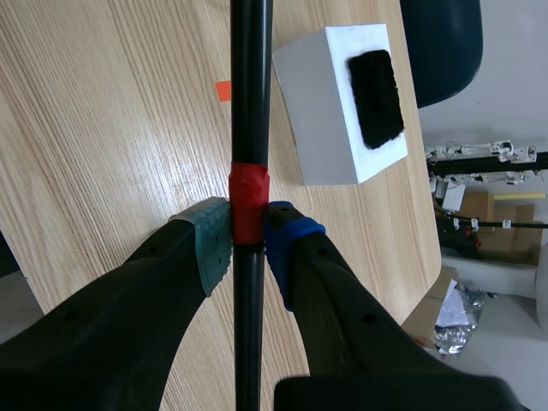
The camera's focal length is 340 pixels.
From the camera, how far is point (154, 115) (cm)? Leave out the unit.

28

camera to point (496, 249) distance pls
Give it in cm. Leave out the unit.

225

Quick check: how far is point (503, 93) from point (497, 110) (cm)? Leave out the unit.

12

